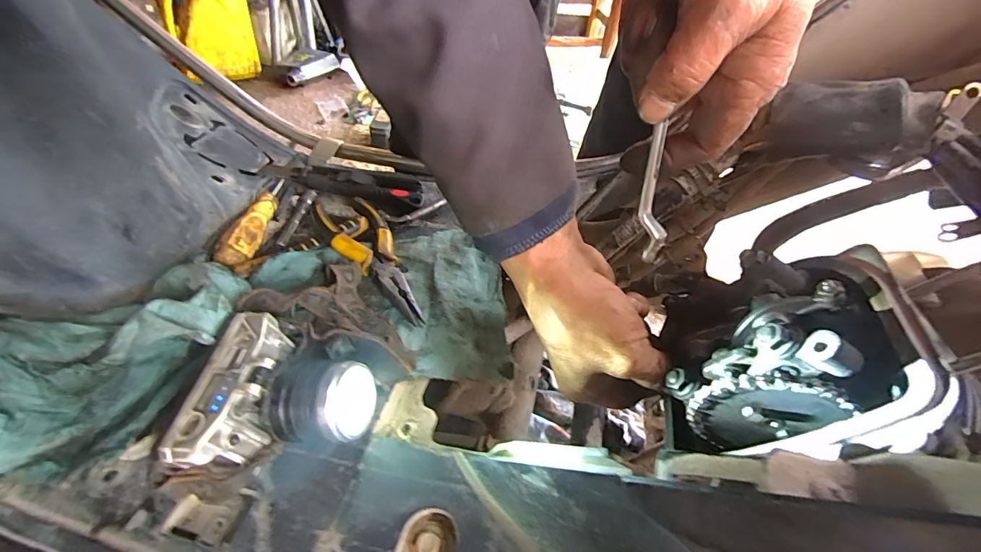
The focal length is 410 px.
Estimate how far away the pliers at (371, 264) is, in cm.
34.2
